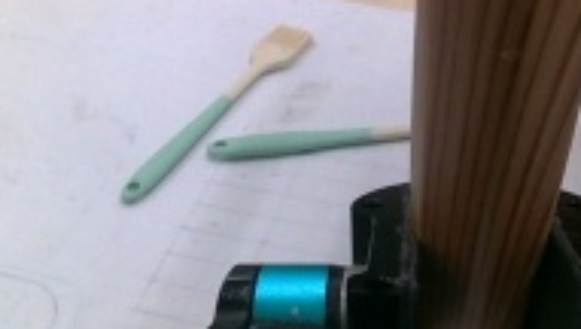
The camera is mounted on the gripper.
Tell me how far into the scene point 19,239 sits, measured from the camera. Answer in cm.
39.0 centimetres
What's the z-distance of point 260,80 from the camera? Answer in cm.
49.3 centimetres
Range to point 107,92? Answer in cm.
48.9 centimetres
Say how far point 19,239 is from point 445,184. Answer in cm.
35.2 centimetres
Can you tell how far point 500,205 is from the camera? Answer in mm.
80 millimetres
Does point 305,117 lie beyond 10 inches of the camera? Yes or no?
yes
